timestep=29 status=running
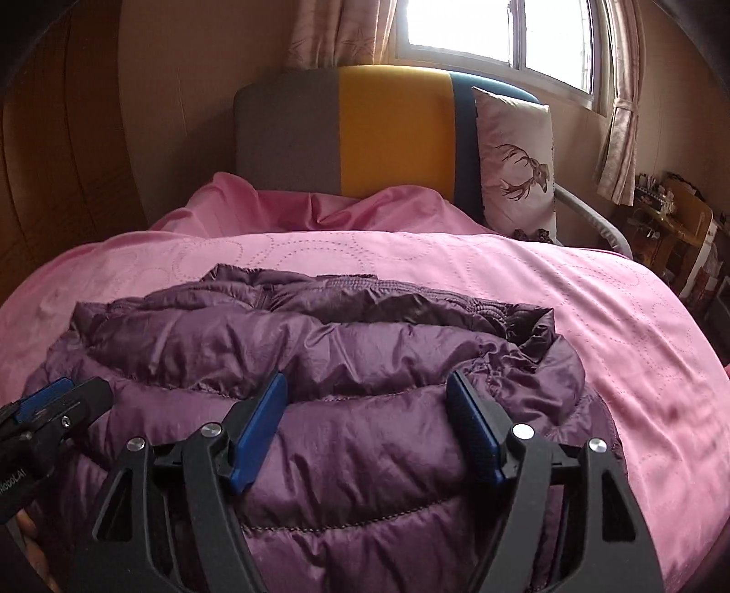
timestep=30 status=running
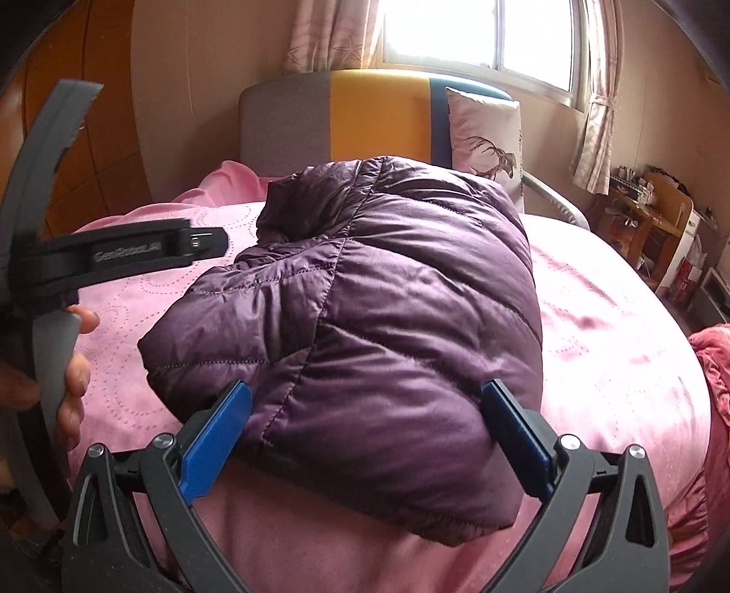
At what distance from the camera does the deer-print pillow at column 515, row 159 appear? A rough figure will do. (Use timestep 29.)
70 cm
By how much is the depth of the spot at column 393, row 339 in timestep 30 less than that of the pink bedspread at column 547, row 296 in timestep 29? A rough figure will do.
18 cm
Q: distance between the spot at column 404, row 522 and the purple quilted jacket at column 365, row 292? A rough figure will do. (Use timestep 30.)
10 cm
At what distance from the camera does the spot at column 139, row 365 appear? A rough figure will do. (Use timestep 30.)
17 cm
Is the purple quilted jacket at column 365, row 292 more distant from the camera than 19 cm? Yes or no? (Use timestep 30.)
no
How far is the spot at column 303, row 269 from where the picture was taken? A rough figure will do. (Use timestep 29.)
33 cm
